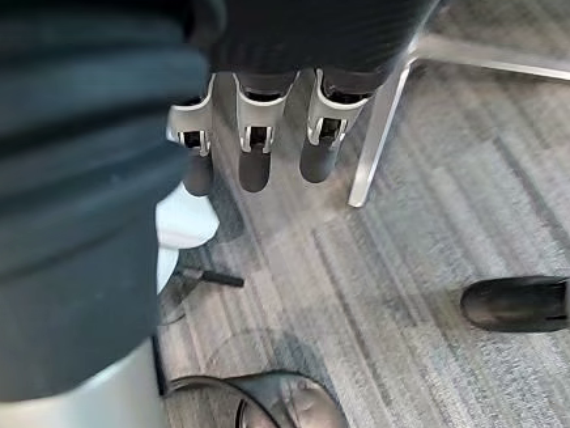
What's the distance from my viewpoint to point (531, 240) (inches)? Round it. I'd estimate 22 inches.
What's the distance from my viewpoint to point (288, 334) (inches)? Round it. I'd estimate 26 inches.
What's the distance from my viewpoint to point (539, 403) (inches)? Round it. I'd estimate 21 inches.
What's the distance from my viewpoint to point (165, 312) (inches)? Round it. I'd estimate 30 inches.
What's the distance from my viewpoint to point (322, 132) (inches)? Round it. I'd estimate 6 inches.
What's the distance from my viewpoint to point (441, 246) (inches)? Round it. I'd estimate 23 inches.
